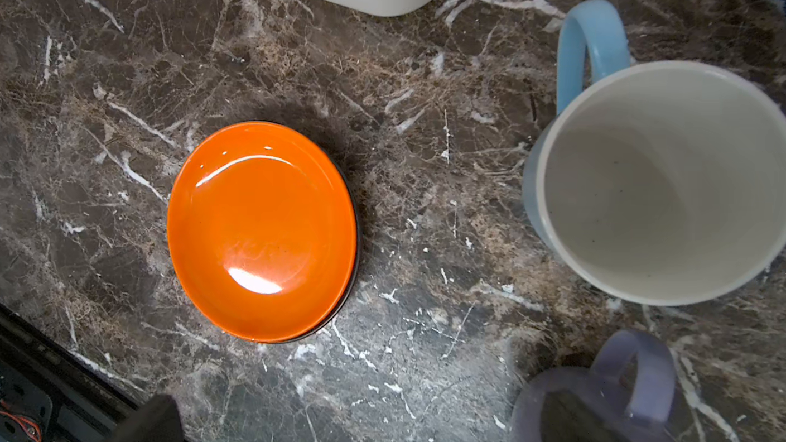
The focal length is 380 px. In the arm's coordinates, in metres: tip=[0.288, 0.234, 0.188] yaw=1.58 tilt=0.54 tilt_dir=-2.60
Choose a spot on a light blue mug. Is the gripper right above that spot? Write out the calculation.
Light blue mug: at (692, 205)
Where the gripper would land: (432, 273)
Offset right in the image ≈ 0.121 m
Offset up in the image ≈ 0.047 m
Image right, in the arm's axes = (cos(yaw), sin(yaw)) = (cos(1.58), sin(1.58)) = (-0.009, 1.000)
Image up, in the arm's axes = (-sin(yaw), cos(yaw)) = (-1.000, -0.009)
Move = offset right * image right + offset up * image up = 0.121 * (-0.009, 1.000) + 0.047 * (-1.000, -0.009) = (-0.048, 0.121) m
Target = tip + move = (0.288, 0.234) + (-0.048, 0.121) = (0.240, 0.355) m
Length of the move = sqrt((-0.048)^2 + 0.121^2) = 0.130 m
Lined up (within 0.02 m)? 0.130 >= 0.02, so no
